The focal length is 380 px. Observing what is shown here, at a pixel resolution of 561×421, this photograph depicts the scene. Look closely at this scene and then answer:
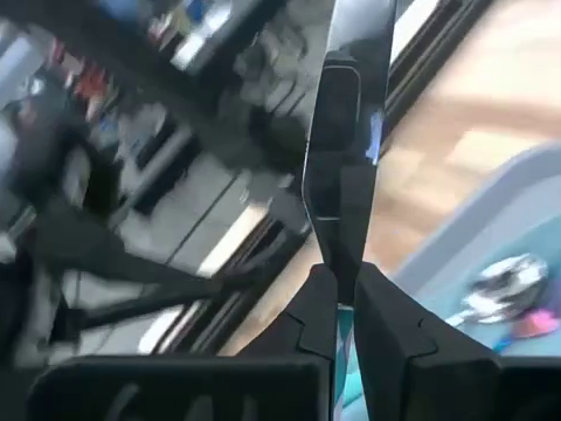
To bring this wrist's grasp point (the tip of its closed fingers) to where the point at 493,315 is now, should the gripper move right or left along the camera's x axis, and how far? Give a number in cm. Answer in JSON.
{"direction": "right", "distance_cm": 13.7}

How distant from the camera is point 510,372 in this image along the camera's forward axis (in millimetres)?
34

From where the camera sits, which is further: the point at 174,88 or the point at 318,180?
the point at 174,88

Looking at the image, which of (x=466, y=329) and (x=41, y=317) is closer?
(x=41, y=317)

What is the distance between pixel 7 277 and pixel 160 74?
23.3 centimetres

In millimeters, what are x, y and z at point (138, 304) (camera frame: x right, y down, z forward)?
(-151, 101, 416)

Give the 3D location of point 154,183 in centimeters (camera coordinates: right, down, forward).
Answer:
(-29.9, -6.6, 93.1)

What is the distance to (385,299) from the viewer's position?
0.079 metres

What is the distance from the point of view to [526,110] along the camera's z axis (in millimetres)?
360

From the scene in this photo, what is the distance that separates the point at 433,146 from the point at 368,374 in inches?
15.36

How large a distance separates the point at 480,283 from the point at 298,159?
23.5 centimetres

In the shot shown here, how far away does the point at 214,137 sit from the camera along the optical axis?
39.2 cm

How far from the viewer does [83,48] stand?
1.050ft

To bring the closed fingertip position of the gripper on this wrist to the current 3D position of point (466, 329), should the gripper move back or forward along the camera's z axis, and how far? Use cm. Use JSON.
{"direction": "forward", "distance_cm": 16.5}

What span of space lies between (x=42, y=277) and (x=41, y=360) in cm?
3.6

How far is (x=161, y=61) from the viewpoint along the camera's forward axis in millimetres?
349

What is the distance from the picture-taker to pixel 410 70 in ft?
1.685

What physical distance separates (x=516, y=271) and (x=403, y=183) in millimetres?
172

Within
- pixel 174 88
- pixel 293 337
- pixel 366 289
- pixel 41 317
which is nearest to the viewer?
pixel 293 337

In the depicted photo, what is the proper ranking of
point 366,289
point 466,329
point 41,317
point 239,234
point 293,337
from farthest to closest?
point 239,234 > point 466,329 > point 41,317 > point 366,289 > point 293,337

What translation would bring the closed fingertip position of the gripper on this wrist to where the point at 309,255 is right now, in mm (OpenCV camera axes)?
(18, 35, 351)

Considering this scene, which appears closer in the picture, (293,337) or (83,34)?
(293,337)

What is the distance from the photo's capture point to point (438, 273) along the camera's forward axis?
0.317m

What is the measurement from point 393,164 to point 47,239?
37.0 cm

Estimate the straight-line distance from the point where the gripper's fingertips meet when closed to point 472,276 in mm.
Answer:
232

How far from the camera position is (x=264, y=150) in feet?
1.334

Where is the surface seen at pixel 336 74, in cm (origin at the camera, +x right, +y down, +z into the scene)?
(1.5, -3.7, 10.3)
